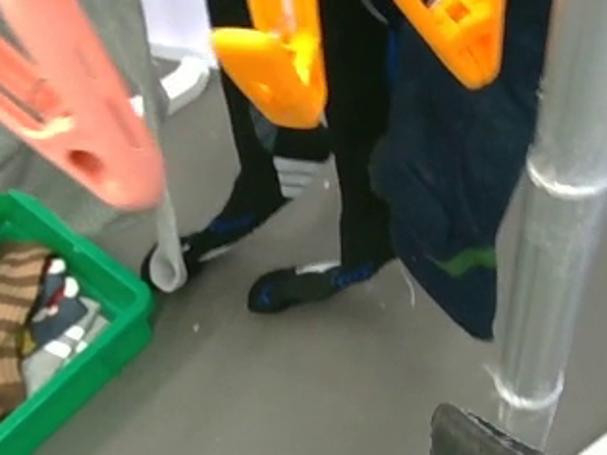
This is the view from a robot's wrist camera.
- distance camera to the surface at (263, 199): 58 cm
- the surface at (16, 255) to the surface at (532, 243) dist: 54 cm
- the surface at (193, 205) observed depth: 72 cm
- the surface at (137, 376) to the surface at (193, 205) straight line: 18 cm
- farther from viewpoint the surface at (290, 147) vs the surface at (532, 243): The surface at (290, 147)
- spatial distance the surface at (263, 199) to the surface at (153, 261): 10 cm
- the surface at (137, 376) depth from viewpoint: 60 cm
